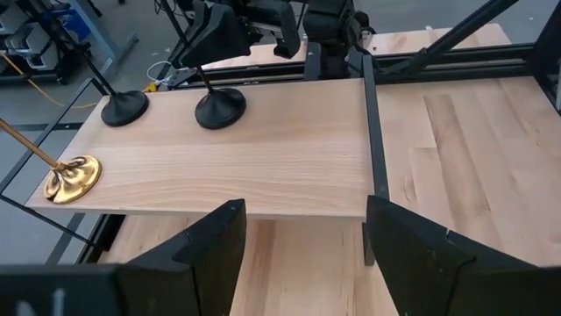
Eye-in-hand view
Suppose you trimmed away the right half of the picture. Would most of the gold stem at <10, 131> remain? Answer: yes
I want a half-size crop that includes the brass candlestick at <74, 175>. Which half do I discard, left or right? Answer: right
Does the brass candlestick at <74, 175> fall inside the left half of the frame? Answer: yes
